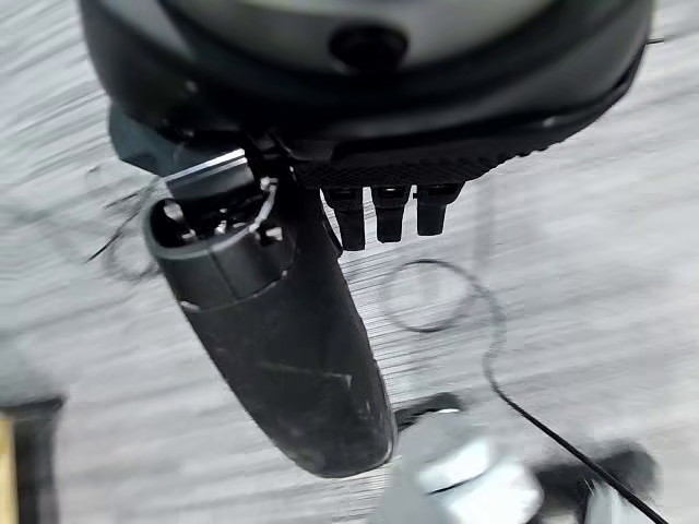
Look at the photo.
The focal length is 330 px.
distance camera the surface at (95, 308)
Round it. 30 inches
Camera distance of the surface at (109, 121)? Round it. 2 inches
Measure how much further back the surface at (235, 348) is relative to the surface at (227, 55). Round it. 1 inch
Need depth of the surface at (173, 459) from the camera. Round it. 27 inches
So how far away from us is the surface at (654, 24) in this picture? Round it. 24 inches
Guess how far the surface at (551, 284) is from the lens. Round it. 23 inches
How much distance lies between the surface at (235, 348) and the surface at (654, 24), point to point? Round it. 37 inches
